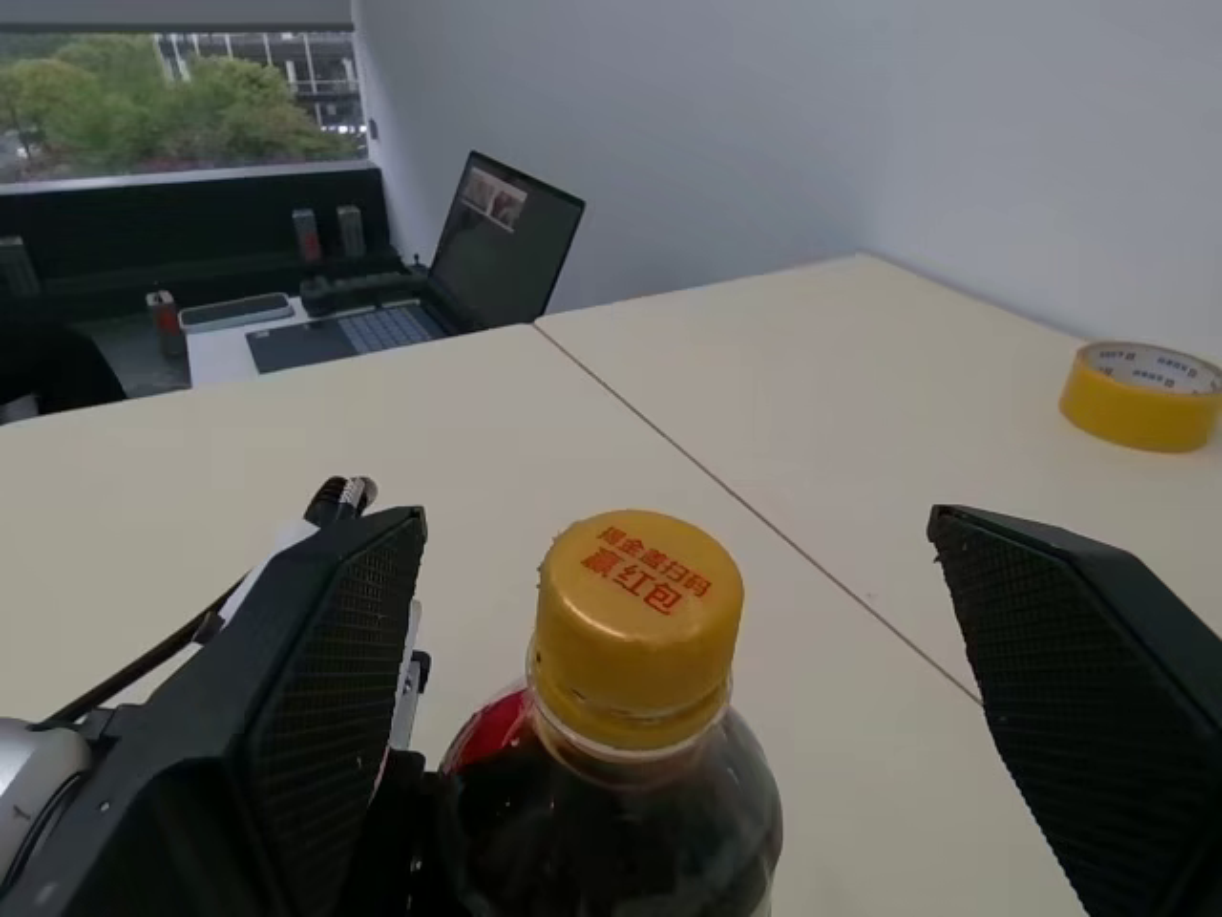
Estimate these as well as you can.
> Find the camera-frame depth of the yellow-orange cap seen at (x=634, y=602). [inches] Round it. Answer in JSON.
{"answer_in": 4}
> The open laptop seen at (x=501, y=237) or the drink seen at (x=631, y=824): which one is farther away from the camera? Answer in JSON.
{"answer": "open laptop"}
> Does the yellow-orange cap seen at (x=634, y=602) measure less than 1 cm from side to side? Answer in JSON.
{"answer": false}
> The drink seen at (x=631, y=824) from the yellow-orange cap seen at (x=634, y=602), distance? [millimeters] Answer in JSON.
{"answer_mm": 34}
